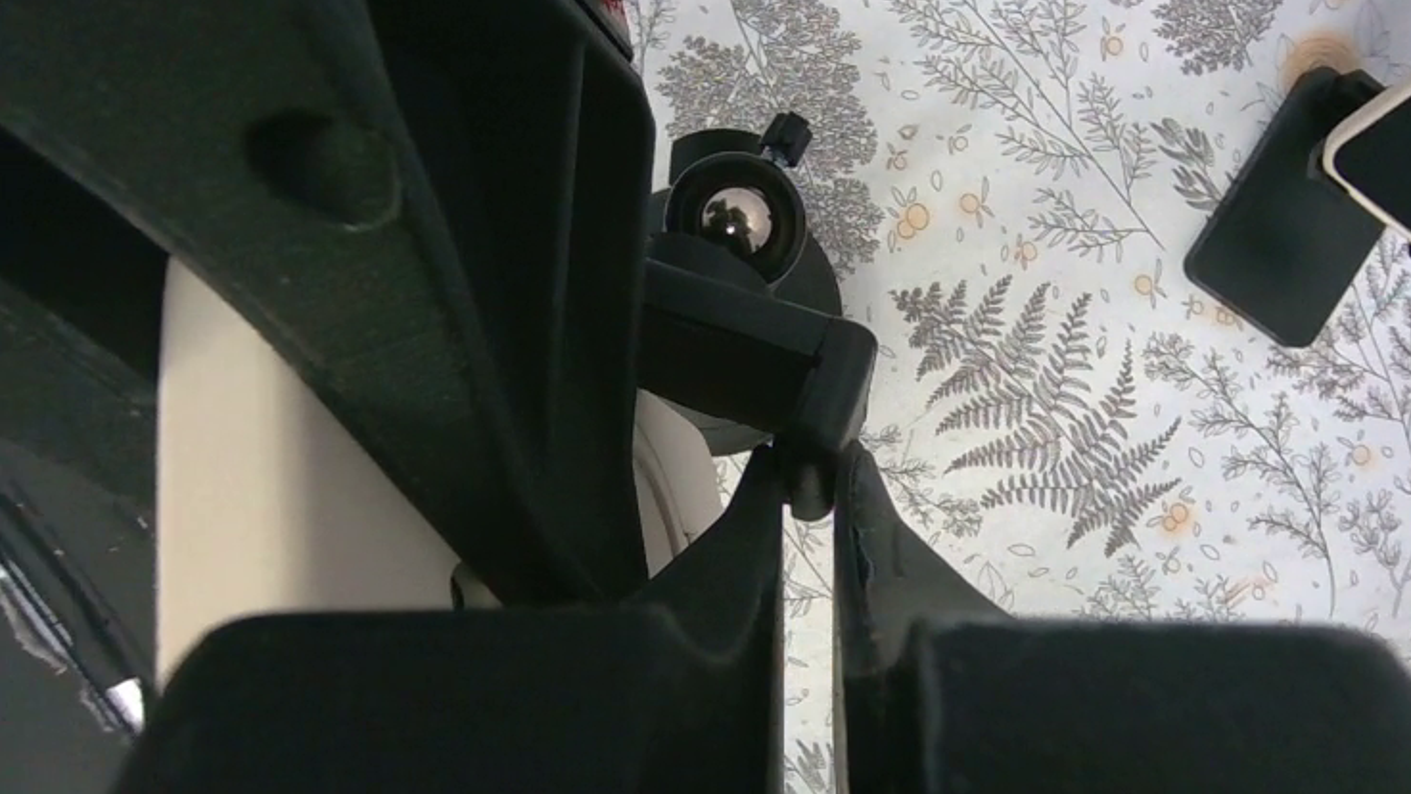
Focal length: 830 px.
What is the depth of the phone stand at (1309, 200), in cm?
39.0
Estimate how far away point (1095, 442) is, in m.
0.376
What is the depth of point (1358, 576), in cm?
39.2
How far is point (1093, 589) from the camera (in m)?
0.379
